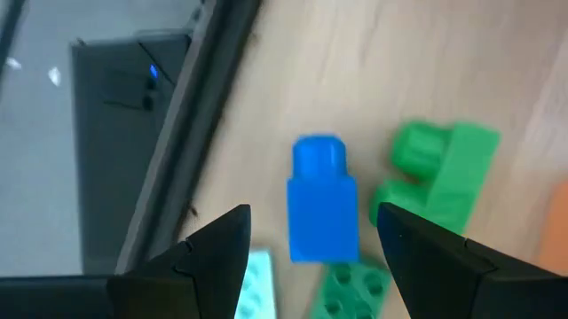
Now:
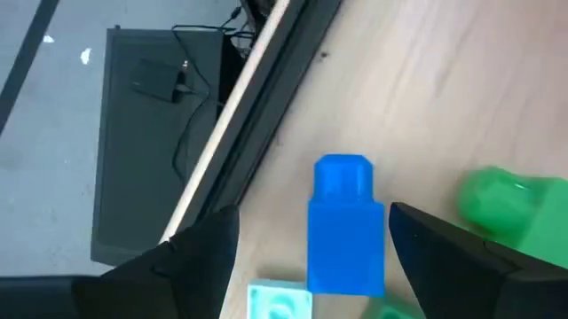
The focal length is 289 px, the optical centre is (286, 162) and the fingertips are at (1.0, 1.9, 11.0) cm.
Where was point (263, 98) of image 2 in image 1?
[206, 86]
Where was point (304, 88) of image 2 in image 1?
[243, 71]
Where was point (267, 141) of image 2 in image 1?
[213, 123]
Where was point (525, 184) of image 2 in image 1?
[438, 132]
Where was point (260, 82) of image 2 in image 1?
[198, 72]
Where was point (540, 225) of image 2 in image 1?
[450, 163]
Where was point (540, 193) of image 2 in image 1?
[449, 138]
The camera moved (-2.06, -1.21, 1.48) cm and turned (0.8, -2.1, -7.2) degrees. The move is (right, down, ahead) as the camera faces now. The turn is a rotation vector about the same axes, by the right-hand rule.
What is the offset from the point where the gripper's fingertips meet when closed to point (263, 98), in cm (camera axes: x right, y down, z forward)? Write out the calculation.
Match in image 1: (206, 86)
Lens distortion: small
With the camera's turn undone = (206, 86) rotated by (-0.8, 2.1, 7.2) degrees = (227, 82)
Parallax in x = 227 - 263 = -36 px
Pixels from centre = 227 - 286 = -59 px
Depth = (focal length × move right - pixels from centre × move ahead) / parallax = (289 × (-2.06) - (-59) × 1.48) / (-36) = (-595.34 - (-87.32)) / (-36) = -508.02 / (-36) = 14.1 cm
Right of the camera = (x - centre x) × depth / focal length = (263 - 286) × 14.1 / 289 = -1.1 cm
Down from the camera = (y - centre y) × depth / focal length = (98 - 162) × 14.1 / 289 = -3.1 cm
From the fingertips = (right, down, depth) - fingertips = (-1.1, -3.1, 14.1) - (1.0, 1.9, 11.0) = (-2.1, -5.0, 3.1) cm
Between the fingers? no
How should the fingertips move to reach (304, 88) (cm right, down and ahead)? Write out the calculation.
Match in image 1: (243, 71)
Lens distortion: small
With the camera's turn undone = (243, 71) rotated by (-0.8, 2.1, 7.2) degrees = (265, 72)
Parallax in x = 265 - 304 = -39 px
Pixels from centre = 265 - 286 = -21 px
Depth = (focal length × move right - pixels from centre × move ahead) / parallax = (289 × (-2.06) - (-21) × 1.48) / (-39) = (-595.34 - (-31.08)) / (-39) = -564.26 / (-39) = 14.5 cm
Right of the camera = (x - centre x) × depth / focal length = (304 - 286) × 14.5 / 289 = 0.9 cm
Down from the camera = (y - centre y) × depth / focal length = (88 - 162) × 14.5 / 289 = -3.7 cm
From the fingertips = (right, down, depth) - fingertips = (0.9, -3.7, 14.5) - (1.0, 1.9, 11.0) = (-0.1, -5.6, 3.5) cm
Between the fingers? no
